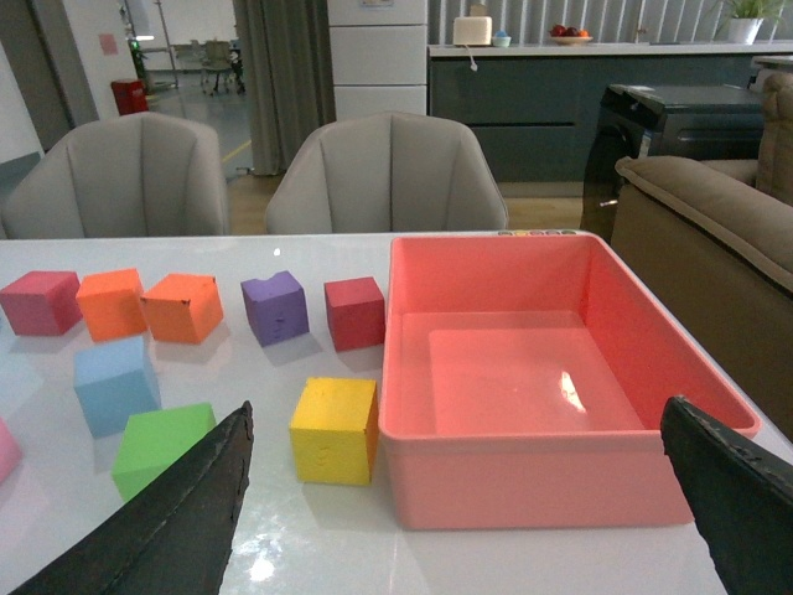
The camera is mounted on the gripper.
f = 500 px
Which image direction, right or left, takes a centred tool toward the purple cube at x=276, y=310?
Answer:
left
In the image, which direction should the purple cube at x=276, y=310 be nudged to increase its distance from the pink cube at x=40, y=303, right or left?
Answer:
right
If this image were projected onto a see-through screen, is the pink bin at x=535, y=365 on the left or right for viewers on the projector's side?
Answer:
right
